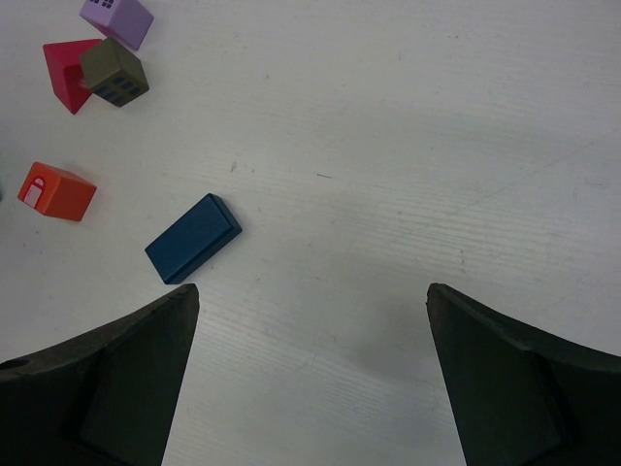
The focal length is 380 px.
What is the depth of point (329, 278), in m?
0.23
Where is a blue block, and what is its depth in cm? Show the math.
Position in the image: (194, 239)
Edge pixels: (156, 270), (228, 209)
Apparent size = sqrt((228 - 156)^2 + (270 - 209)^2) = 94 px
Real size ≈ 6.1 cm
Distance = focal length * real size / apparent size = 380 * 6.1 / 94 = 24.7 cm
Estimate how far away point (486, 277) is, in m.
0.20
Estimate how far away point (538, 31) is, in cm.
21.0
